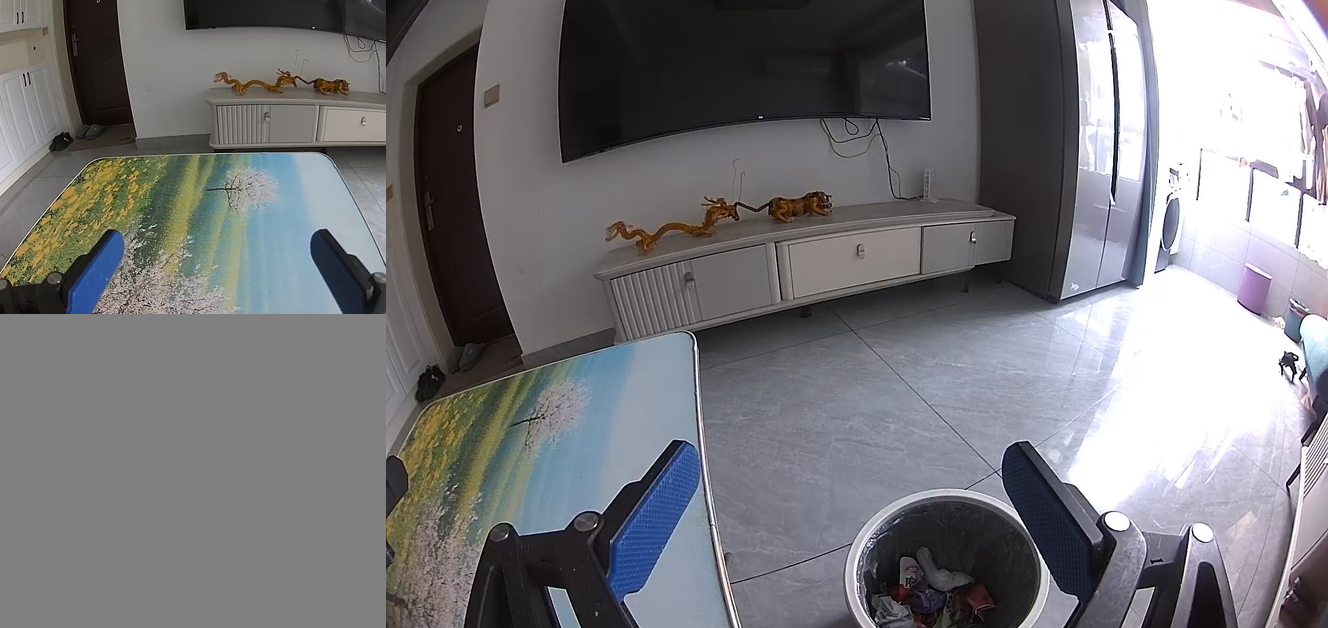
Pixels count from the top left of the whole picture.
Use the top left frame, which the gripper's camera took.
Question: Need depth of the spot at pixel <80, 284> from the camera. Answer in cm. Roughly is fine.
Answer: 6 centimetres

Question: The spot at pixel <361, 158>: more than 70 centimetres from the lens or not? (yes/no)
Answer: yes

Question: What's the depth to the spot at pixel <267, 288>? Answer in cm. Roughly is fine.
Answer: 20 centimetres

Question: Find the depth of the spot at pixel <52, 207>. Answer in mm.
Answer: 394 millimetres

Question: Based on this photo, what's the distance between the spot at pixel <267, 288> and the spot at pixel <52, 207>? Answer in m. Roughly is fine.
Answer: 0.43 metres

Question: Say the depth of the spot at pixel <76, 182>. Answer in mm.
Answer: 473 millimetres

